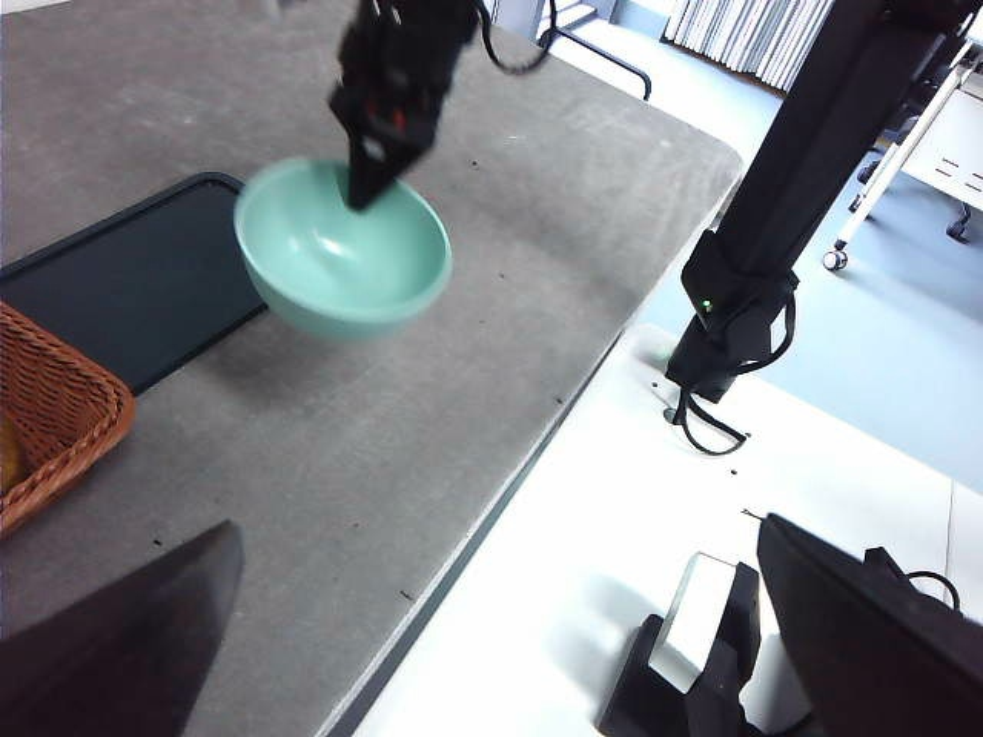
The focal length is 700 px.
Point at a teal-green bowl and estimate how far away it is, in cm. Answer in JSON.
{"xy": [346, 275], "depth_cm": 51.4}
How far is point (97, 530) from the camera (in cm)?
43.2
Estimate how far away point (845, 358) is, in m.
2.042
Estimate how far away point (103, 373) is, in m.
0.431
